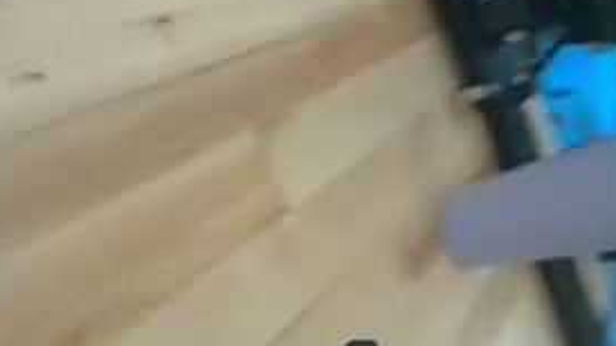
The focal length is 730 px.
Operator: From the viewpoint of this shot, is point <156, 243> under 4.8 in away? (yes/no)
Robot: No.
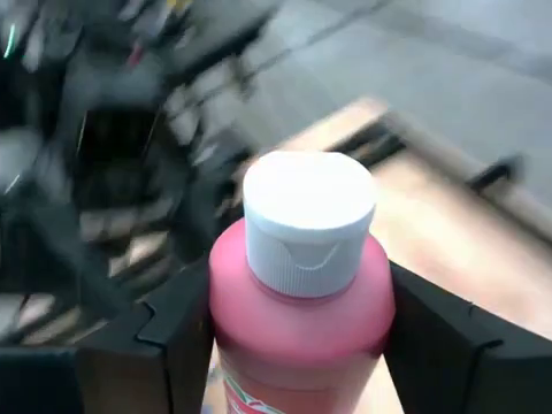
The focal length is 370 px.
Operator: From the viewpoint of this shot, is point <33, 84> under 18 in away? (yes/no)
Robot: Yes.
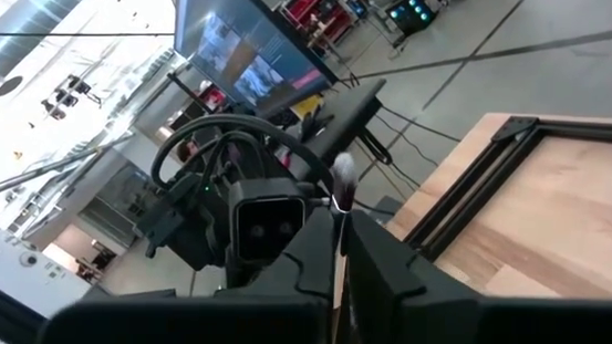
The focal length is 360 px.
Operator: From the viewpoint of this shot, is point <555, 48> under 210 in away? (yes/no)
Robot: Yes.
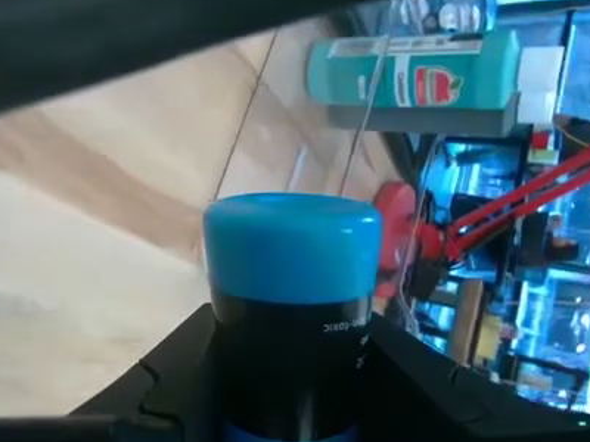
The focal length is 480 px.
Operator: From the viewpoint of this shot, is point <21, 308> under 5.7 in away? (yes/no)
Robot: No.
